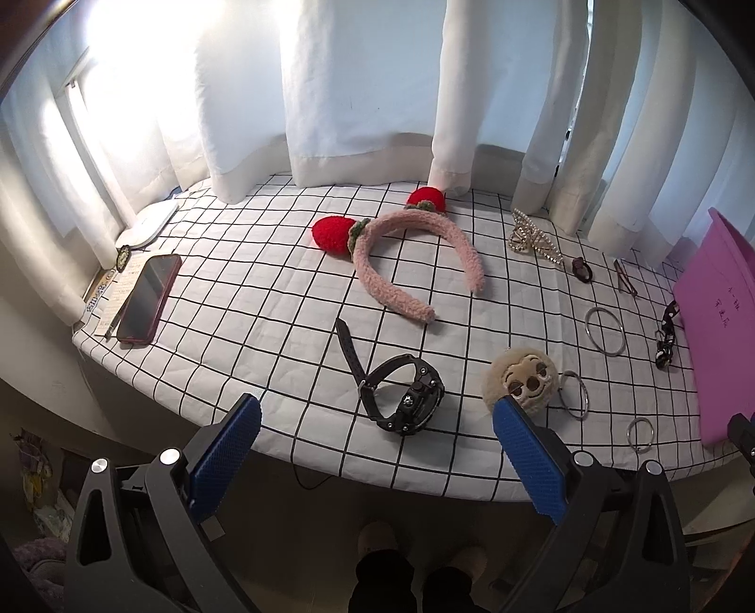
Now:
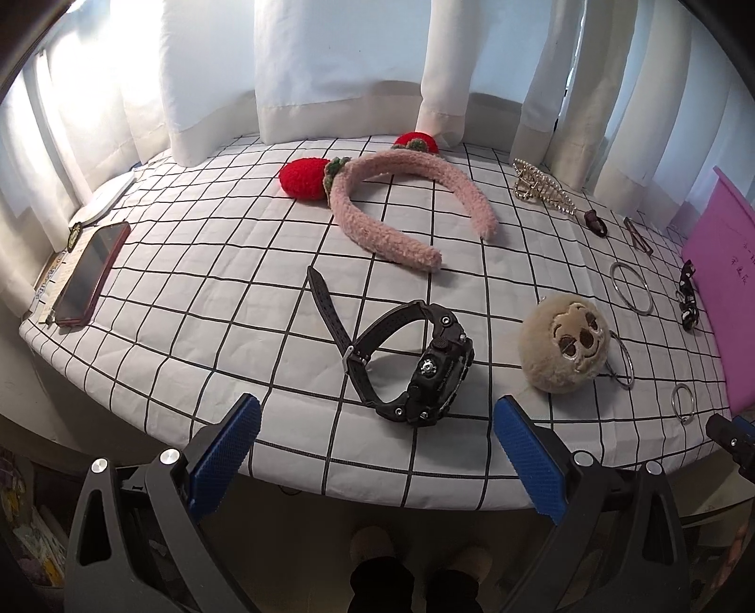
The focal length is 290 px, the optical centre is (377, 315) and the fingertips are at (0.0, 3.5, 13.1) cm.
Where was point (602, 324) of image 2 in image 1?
[552, 371]
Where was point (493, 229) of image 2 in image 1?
[480, 287]
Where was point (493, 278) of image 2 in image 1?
[475, 328]
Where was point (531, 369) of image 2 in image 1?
[487, 403]
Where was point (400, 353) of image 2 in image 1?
[398, 384]
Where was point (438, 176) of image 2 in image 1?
[442, 233]
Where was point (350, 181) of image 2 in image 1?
[370, 241]
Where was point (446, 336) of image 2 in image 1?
[422, 381]
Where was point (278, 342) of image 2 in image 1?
[313, 372]
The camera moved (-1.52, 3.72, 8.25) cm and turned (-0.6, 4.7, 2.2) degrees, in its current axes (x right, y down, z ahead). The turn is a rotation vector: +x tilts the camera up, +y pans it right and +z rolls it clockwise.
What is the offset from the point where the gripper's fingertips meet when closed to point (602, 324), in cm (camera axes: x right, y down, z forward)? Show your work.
Same point in image 1: (552, 371)
Lens distortion: too large to triangulate
Depth ≈ 15.8 cm
Right of the camera ≈ 15.7 cm
Down from the camera ≈ 0.6 cm
Offset = (right, down, depth) - fingertips = (15.7, 0.6, 15.8) - (0.0, 3.5, 13.1) = (15.7, -2.9, 2.7) cm
Between the fingers? no
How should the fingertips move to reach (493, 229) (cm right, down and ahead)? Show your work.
Same point in image 1: (480, 287)
Lens distortion: too large to triangulate
Depth ≈ 23.5 cm
Right of the camera ≈ 10.3 cm
Down from the camera ≈ -7.6 cm
Offset = (right, down, depth) - fingertips = (10.3, -7.6, 23.5) - (0.0, 3.5, 13.1) = (10.3, -11.1, 10.4) cm
Between the fingers? no
